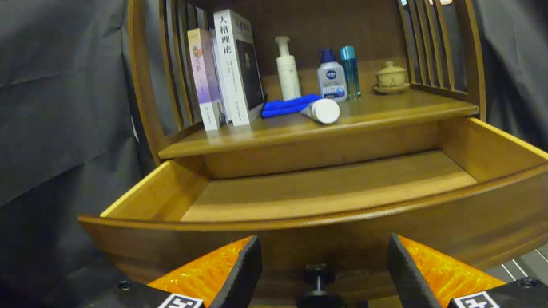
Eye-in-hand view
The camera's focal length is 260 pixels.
Of the blue cloth at (287, 105) and the wooden countertop at (386, 116), the more remote from the camera is the blue cloth.
The estimated depth of the brown wooden drawer at (330, 223) from the camera is 172 mm.
From the lens, point (288, 69) is about 562 mm away.
From where the picture was taken, point (176, 164) is about 435 mm away.
The range from the camera to point (306, 180) is 465 mm.
